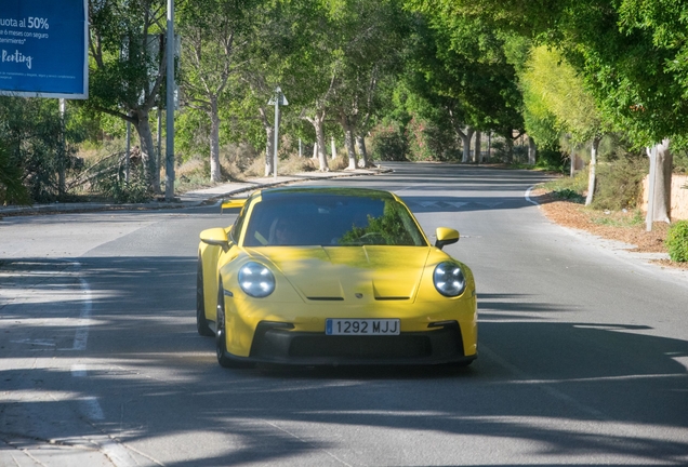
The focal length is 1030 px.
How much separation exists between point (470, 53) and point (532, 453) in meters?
59.2

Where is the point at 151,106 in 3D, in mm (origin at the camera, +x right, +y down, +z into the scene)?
(-6057, -4009, 32531)

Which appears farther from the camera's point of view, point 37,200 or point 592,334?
point 37,200

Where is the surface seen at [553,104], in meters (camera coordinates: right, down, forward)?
(6.57, -4.06, 32.38)

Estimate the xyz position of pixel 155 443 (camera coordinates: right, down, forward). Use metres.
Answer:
(-1.04, 1.15, 5.66)

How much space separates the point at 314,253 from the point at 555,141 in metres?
47.3

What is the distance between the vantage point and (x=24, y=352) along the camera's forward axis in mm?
8359

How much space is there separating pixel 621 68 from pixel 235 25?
978 inches

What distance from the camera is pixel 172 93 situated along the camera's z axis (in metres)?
29.7

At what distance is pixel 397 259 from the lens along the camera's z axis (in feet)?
25.5

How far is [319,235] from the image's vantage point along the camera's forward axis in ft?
27.4

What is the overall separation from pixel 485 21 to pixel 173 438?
66.5 ft

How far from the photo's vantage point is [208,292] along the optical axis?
8.85m

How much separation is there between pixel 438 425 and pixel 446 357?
4.39 ft

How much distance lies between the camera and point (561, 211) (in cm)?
3067

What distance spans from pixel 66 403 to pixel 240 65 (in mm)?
38117

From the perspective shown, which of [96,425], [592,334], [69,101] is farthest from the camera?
[69,101]

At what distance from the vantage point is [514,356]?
8.41 metres

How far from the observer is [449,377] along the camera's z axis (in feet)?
24.6

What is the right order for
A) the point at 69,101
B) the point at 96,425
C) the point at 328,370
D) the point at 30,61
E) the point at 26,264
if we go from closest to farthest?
1. the point at 96,425
2. the point at 328,370
3. the point at 26,264
4. the point at 30,61
5. the point at 69,101

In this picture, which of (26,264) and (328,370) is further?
(26,264)

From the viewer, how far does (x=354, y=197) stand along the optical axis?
8789 mm

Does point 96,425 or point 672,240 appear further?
point 672,240
